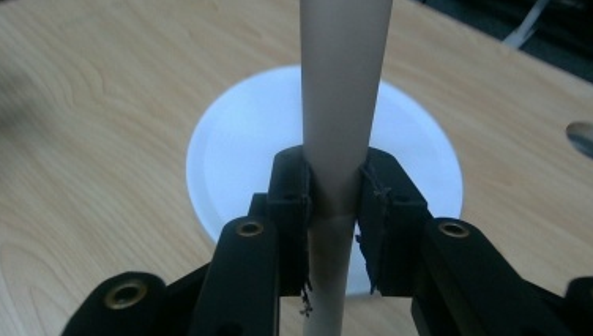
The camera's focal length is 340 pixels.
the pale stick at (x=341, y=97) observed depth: 3 in
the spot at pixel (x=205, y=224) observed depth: 9 in
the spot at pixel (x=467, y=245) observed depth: 3 in
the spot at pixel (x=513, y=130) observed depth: 12 in
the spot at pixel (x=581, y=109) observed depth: 13 in
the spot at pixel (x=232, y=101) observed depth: 11 in
